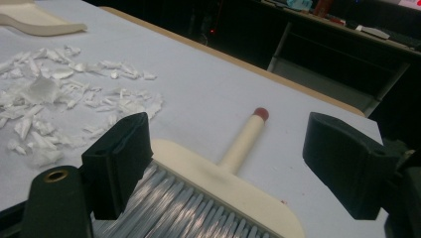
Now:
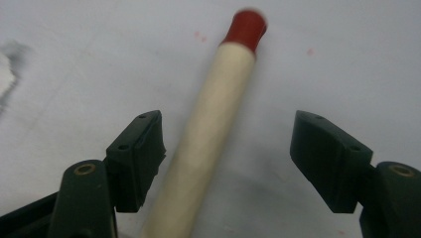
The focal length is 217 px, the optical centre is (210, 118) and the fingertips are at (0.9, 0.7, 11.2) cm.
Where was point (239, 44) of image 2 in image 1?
[258, 115]
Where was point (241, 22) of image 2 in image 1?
[259, 109]
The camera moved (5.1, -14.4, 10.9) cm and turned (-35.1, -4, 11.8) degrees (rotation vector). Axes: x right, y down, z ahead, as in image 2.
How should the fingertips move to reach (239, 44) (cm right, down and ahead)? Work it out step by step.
Match in image 1: (258, 115)
Lens distortion: small
With the camera's turn undone = (258, 115) rotated by (35.1, 4, -11.8) degrees = (270, -56)
Shift in y = -56 - 44 = -100 px
Pixels from centre = -56 - 118 = -174 px
Depth = (focal length · move down - pixels from centre · move ahead) / shift = (217 · (-14.4) - (-174) · 10.9) / (-100) = (-3124.8 - (-1896.6)) / (-100) = -1228.2 / (-100) = 12.3 cm
Right of the camera = (x - centre x) · depth / focal length = (239 - 210) · 12.3 / 217 = 1.6 cm
Down from the camera = (y - centre y) · depth / focal length = (44 - 118) · 12.3 / 217 = -4.2 cm
From the fingertips = (right, down, depth) - fingertips = (1.6, -4.2, 12.3) - (0.9, 0.7, 11.2) = (0.7, -4.9, 1.1) cm
Is that point where the fingertips would close? no
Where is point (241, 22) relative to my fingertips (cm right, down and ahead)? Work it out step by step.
Match in image 1: (259, 109)
Lens distortion: small
With the camera's turn undone = (259, 109) rotated by (35.1, 4, -11.8) degrees = (271, -66)
Shift in y = -66 - 22 = -88 px
Pixels from centre = -66 - 118 = -184 px
Depth = (focal length · move down - pixels from centre · move ahead) / shift = (217 · (-14.4) - (-184) · 10.9) / (-88) = (-3124.8 - (-2005.6)) / (-88) = -1119.2 / (-88) = 12.7 cm
Right of the camera ≈ 1.9 cm
Down from the camera ≈ -5.7 cm
From the fingertips = (right, down, depth) - fingertips = (1.9, -5.7, 12.7) - (0.9, 0.7, 11.2) = (1.0, -6.4, 1.5) cm
Is that point where the fingertips would close? no
